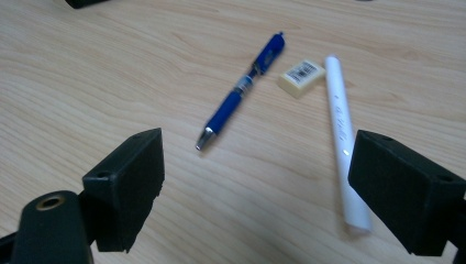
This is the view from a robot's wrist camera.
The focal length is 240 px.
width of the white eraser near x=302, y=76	2.1cm
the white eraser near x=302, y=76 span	3.5cm
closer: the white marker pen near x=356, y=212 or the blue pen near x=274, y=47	the white marker pen
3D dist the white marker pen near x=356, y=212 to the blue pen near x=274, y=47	15.3cm
